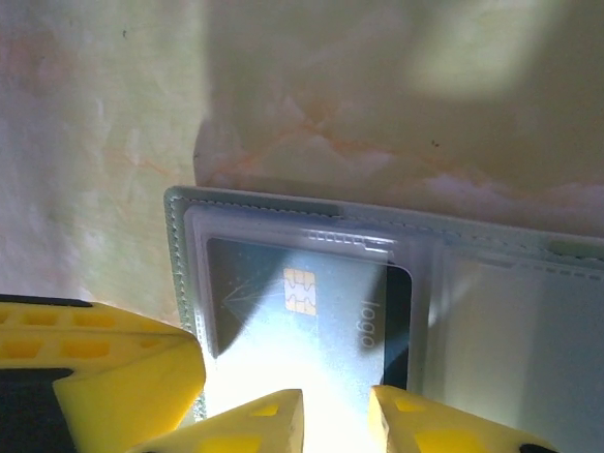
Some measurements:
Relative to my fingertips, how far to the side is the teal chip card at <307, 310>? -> 0.7 cm left to line up with the teal chip card at <307, 310>.
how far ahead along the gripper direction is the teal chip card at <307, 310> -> Close to 1.0 cm.
